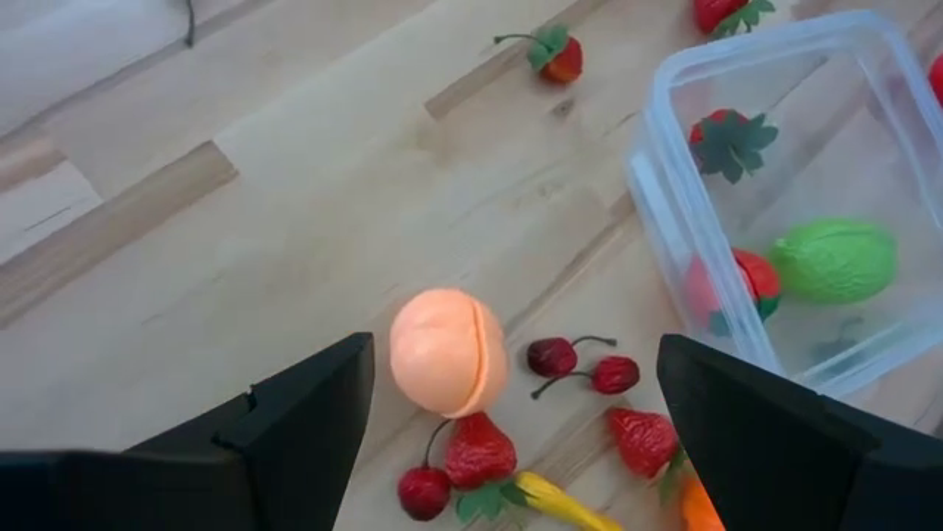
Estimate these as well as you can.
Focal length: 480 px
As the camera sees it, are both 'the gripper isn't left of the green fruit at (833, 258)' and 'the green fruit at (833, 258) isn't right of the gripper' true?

No.

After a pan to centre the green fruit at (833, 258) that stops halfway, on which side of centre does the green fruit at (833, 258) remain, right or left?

Right.

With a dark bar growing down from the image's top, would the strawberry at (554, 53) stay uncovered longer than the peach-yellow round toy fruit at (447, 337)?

No.

